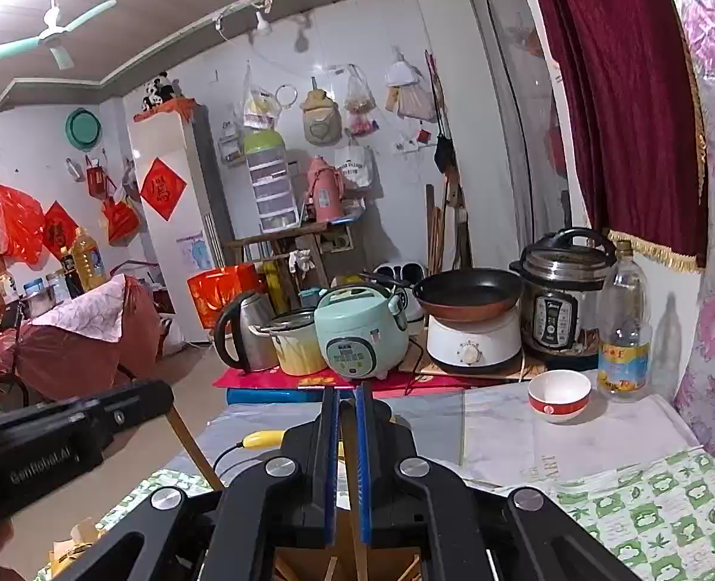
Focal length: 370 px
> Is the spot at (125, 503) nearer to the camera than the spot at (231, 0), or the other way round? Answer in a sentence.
Pretty sure it's the spot at (125, 503).
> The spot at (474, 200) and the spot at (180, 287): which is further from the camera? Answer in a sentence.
I'd go with the spot at (180, 287).
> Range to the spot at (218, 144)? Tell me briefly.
Roughly 234 cm from the viewpoint.
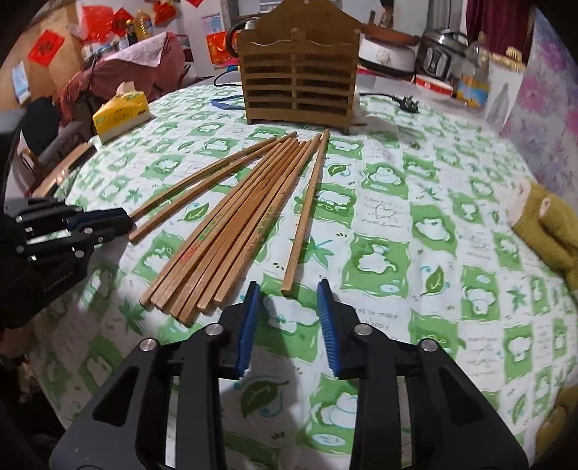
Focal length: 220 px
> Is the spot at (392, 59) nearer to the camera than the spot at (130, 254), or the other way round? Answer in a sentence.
Pretty sure it's the spot at (130, 254).
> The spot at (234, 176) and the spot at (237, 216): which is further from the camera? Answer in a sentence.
I'd go with the spot at (234, 176).
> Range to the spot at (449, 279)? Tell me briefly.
Roughly 12 cm from the viewpoint.
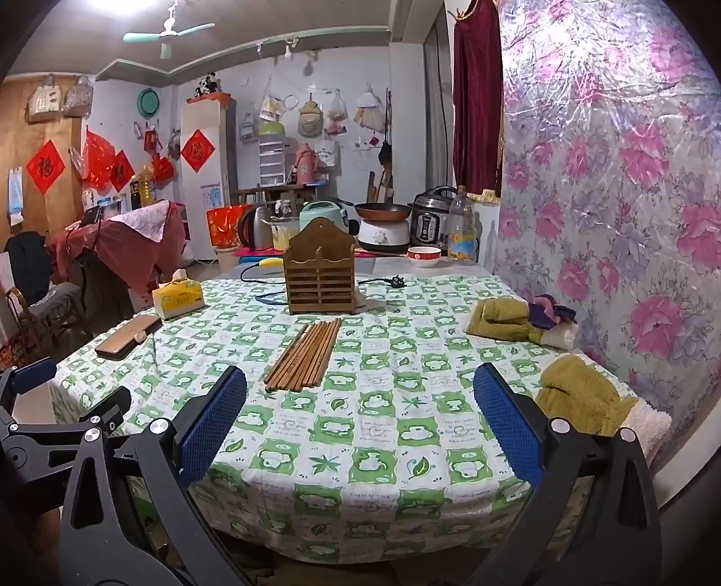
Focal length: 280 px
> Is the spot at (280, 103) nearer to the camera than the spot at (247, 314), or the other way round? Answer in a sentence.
Pretty sure it's the spot at (247, 314).
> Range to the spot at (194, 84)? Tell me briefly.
Roughly 211 cm from the viewpoint.
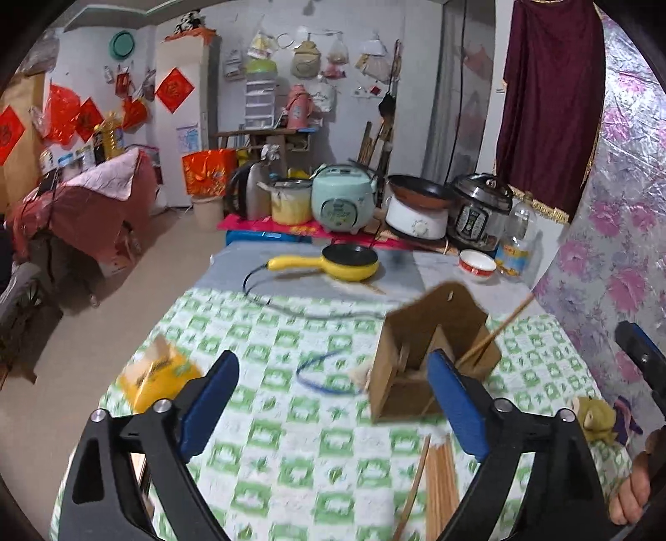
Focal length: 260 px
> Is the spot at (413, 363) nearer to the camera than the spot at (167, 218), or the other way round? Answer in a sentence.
Pretty sure it's the spot at (413, 363).
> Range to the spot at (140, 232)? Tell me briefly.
Roughly 153 cm from the viewpoint.
